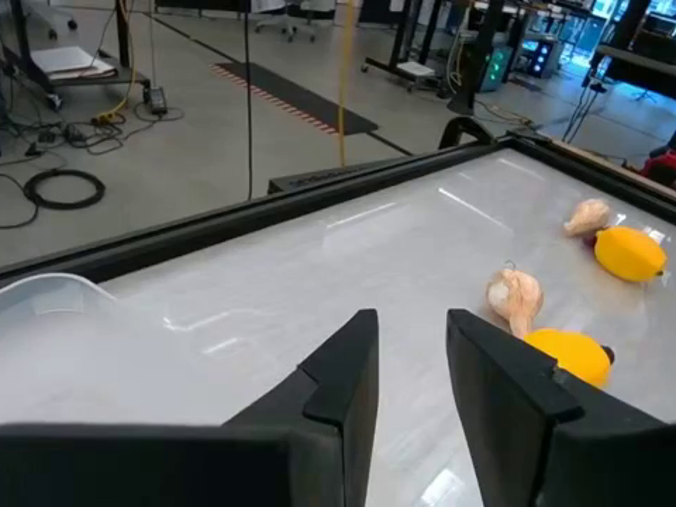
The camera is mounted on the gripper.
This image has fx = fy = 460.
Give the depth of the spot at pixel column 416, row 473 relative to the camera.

Approximately 24 cm

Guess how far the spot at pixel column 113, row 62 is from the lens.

Approximately 280 cm

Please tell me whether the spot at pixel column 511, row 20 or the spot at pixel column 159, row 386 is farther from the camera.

The spot at pixel column 511, row 20

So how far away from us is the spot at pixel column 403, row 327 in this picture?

Approximately 33 cm

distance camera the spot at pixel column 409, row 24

Approximately 426 cm

